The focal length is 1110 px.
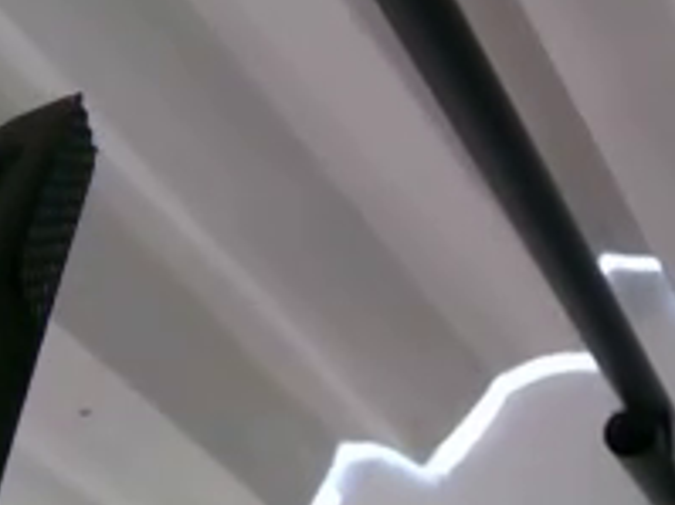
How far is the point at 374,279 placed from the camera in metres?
1.139

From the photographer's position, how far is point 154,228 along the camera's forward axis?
1064 millimetres

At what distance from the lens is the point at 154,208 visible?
104.1 cm

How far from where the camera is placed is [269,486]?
1.394 m

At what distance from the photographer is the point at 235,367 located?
1.234m

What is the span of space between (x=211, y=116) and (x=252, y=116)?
0.113 ft

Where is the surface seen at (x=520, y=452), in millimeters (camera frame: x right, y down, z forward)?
(215, 231, 1296)

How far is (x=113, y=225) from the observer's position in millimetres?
1046

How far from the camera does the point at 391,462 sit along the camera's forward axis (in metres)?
1.364

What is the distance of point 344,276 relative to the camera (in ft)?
3.715

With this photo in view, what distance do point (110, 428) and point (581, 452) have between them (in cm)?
52.5

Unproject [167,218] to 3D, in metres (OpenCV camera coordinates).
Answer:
(-0.157, -0.034, 1.056)

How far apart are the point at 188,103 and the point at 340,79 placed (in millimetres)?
131

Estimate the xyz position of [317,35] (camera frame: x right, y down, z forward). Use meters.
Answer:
(-0.015, -0.175, 0.883)

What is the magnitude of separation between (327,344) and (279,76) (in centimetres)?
39.6

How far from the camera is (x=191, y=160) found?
996mm
